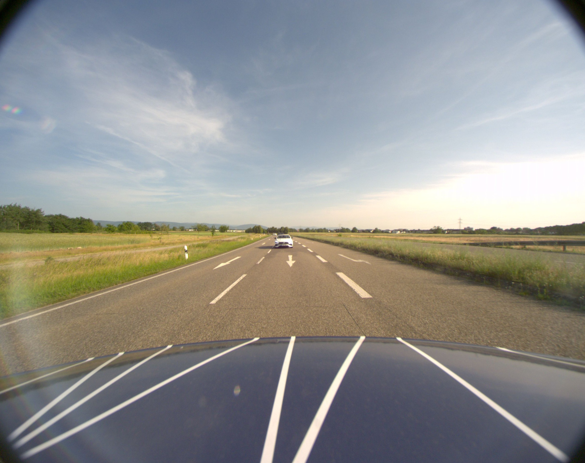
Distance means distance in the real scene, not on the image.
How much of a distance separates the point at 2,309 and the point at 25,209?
124 m

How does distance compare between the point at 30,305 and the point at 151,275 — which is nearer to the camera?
the point at 30,305

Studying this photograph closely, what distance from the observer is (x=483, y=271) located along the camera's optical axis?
6133 millimetres

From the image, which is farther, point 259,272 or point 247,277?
point 259,272

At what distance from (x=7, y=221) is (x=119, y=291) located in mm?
113328

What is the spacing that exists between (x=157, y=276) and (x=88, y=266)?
6518 mm

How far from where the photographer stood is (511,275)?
531 cm

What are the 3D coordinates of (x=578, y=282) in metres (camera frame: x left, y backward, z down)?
(-6.11, -4.41, 1.04)

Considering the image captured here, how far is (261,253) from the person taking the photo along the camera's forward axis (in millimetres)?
17042

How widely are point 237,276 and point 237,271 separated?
1.22 meters

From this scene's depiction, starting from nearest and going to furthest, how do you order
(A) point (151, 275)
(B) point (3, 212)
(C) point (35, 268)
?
1. (A) point (151, 275)
2. (C) point (35, 268)
3. (B) point (3, 212)

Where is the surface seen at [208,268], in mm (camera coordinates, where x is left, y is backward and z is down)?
(4343, -10457, 1767)

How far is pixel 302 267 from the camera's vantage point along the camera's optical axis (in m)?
9.83

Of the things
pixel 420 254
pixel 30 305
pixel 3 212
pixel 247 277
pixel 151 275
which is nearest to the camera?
pixel 30 305

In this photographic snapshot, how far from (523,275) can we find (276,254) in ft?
43.2

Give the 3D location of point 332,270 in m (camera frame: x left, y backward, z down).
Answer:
(-1.64, -8.72, 1.57)

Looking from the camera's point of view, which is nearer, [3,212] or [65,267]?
[65,267]

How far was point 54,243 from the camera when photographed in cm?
2768

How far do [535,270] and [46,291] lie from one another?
46.8ft

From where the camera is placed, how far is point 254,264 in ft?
37.0

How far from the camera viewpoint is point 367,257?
12459 mm

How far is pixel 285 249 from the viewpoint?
20716mm

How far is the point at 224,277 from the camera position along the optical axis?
8250 millimetres
